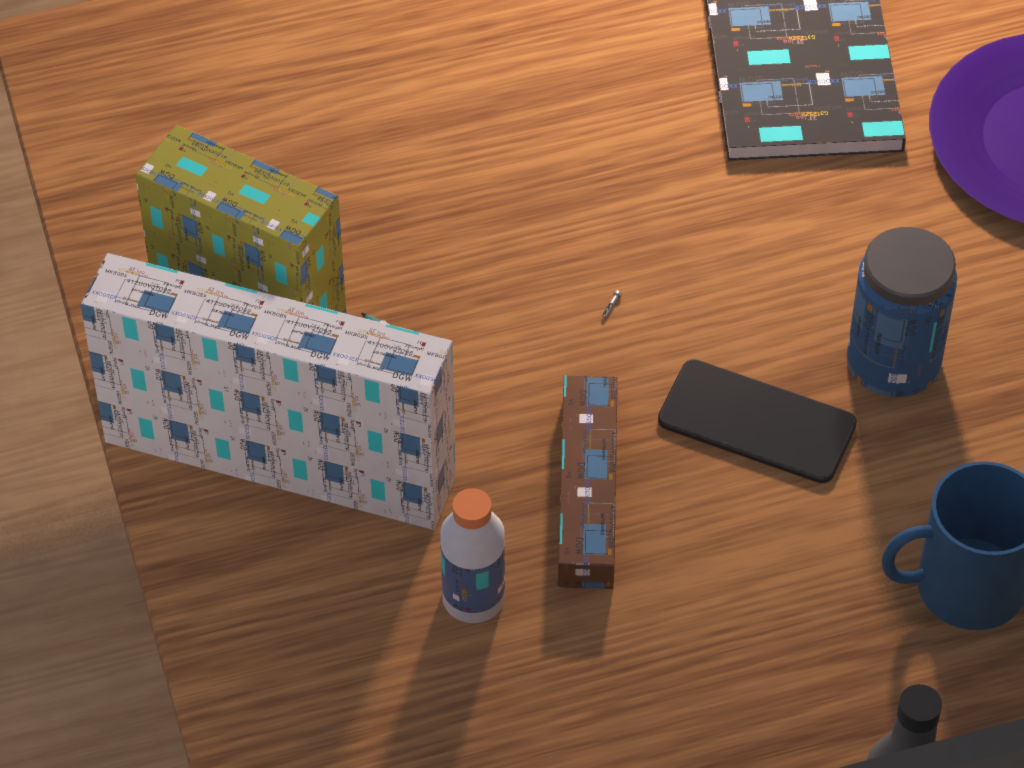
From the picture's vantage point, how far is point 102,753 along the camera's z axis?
3098 millimetres

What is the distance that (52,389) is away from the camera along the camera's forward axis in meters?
3.370

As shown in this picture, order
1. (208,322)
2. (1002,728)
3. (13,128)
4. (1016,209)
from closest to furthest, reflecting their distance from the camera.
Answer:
(1002,728)
(208,322)
(1016,209)
(13,128)

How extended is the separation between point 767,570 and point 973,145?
497mm

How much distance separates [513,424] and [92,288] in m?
0.384

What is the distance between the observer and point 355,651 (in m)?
2.465

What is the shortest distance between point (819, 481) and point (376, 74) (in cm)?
59.5

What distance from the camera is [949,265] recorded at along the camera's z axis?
8.277ft

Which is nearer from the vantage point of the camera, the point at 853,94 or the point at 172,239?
the point at 172,239

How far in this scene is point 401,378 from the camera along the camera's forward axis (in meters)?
2.393

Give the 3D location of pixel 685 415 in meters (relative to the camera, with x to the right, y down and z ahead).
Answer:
(0.146, 0.027, 2.594)

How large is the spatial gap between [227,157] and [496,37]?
44.4cm

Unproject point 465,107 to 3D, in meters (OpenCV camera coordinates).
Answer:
(-0.042, -0.252, 2.812)

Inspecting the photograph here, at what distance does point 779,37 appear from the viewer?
9.315 ft

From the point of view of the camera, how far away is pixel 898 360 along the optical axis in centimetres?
256.8

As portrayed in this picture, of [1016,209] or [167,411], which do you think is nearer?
[167,411]

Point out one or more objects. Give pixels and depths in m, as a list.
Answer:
- bottle (472,558): 2.407 m
- mug (958,569): 2.418 m

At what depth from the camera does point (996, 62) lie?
2.828 m
